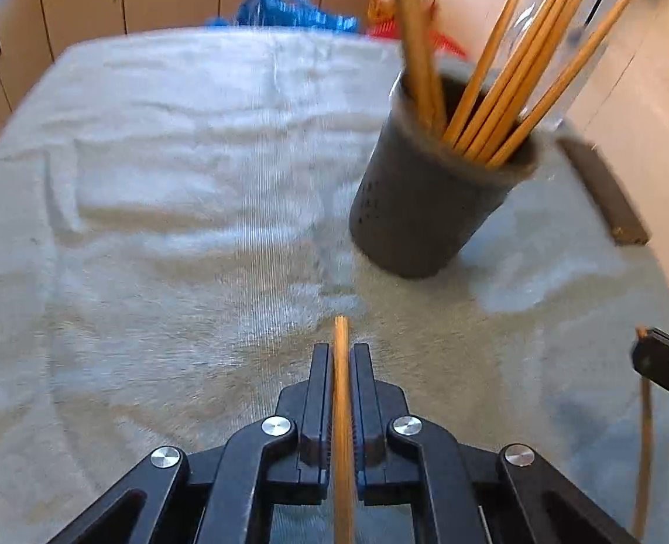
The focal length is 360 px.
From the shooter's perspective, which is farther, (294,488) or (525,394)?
(525,394)

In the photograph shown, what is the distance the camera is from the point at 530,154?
0.16 meters

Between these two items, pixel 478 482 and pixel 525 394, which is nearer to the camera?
pixel 478 482

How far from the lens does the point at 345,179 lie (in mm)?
253

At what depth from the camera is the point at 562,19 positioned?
0.455 ft

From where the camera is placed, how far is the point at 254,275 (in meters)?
0.20

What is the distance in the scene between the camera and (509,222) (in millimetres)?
267

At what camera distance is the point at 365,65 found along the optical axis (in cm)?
36.0

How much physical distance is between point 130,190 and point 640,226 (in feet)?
1.69

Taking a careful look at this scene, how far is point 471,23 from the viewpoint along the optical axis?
76.3 cm

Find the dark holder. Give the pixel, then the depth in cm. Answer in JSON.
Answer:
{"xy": [419, 223], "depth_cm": 18.8}

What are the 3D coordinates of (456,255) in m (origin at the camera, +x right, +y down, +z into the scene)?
(0.083, -0.011, 0.237)

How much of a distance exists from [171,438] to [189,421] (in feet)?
0.04

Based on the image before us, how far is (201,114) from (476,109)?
0.703ft

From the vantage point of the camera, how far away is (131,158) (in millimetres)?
228

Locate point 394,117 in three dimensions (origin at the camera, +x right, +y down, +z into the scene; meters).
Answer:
(0.029, -0.074, 0.160)

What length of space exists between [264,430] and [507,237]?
0.800 ft

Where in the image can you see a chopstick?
[342,451]

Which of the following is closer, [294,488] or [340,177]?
[294,488]
